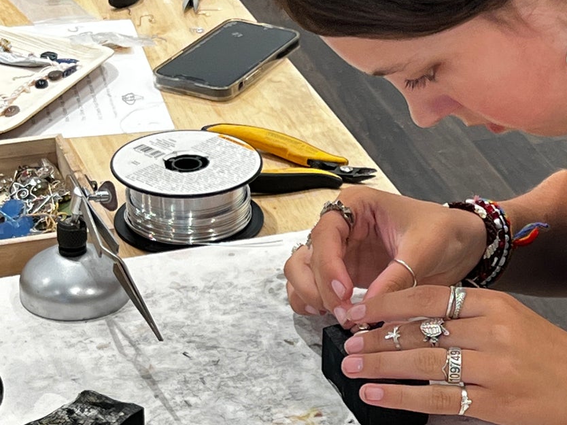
[request] Edge to edge, how wide is the solder wire coil on plastic spool near (186, 187)?
Options: 0.5 ft | 0.3 ft
[reply] 0.3 ft
[request] If you stretched a string from the solder wire coil on plastic spool near (186, 187) straight to the yellow handled flush cutter near (294, 154), how long would it be?
Options: 0.3 ft | 0.5 ft | 0.8 ft
[reply] 0.5 ft
[request] Tell me if the metal tweezers is wider than 0.08 ft.
Options: Yes | No
[reply] No
